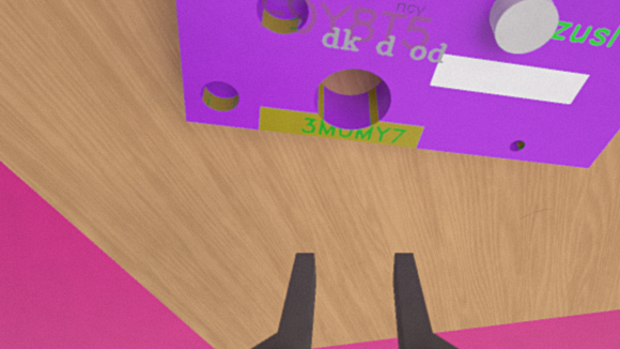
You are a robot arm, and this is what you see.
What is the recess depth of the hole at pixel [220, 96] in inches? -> 0.3 in
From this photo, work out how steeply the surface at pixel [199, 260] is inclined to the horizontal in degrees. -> 0°
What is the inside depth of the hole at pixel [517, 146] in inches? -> 0.2 in
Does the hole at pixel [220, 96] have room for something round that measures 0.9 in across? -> no
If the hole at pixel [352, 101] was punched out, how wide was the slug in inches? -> 1.1 in
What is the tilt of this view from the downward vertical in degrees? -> 48°
